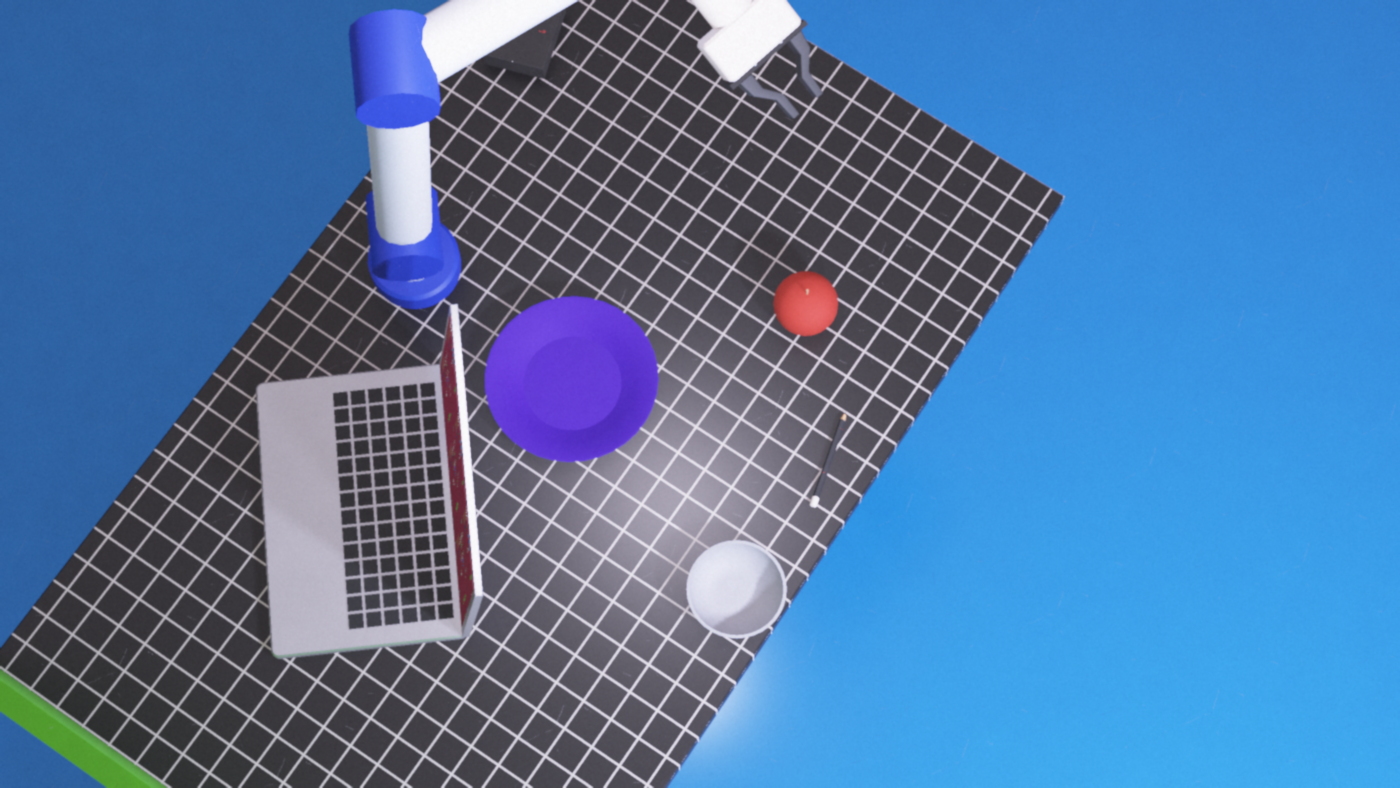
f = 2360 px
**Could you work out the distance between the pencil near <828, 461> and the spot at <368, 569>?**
Approx. 0.51 m.

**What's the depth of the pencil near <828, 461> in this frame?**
Approx. 2.55 m.

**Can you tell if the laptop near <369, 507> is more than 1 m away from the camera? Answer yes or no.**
Yes.

